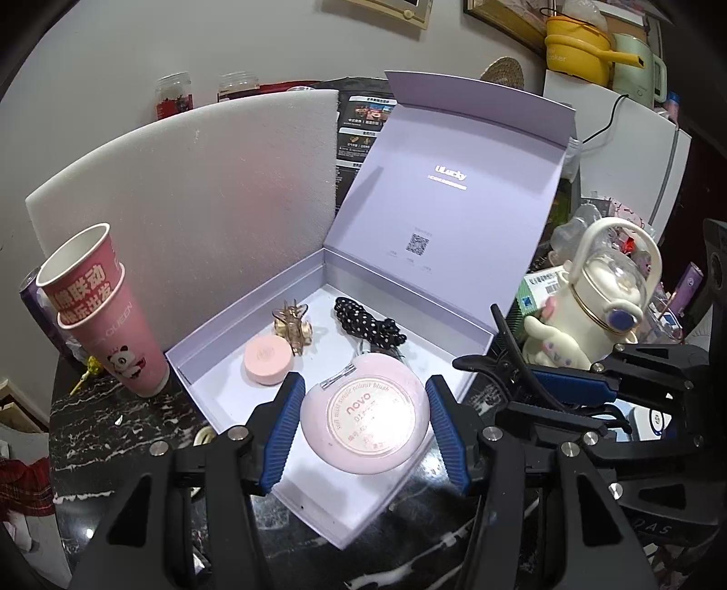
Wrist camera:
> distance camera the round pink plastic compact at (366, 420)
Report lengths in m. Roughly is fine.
0.10 meters
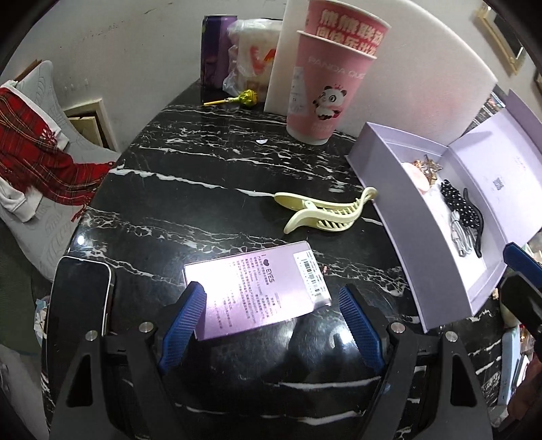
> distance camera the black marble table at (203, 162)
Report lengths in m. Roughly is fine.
0.20 meters
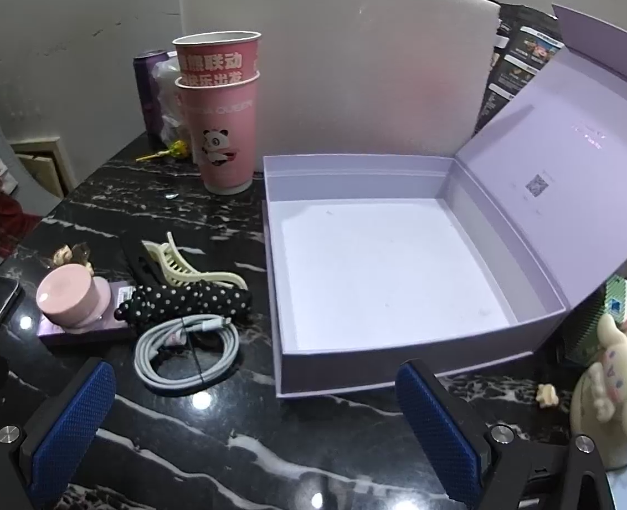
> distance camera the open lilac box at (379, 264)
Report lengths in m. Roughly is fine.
0.31 meters
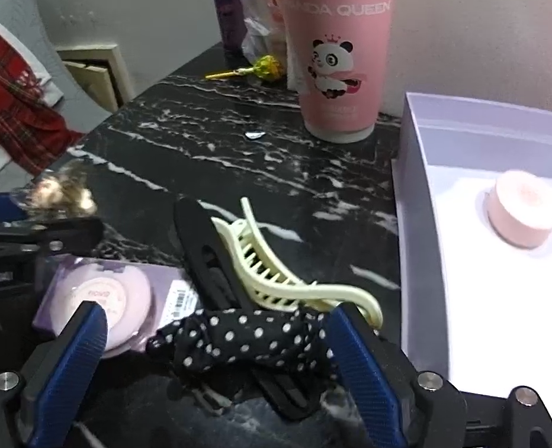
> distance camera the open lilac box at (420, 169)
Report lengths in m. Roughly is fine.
0.17 meters
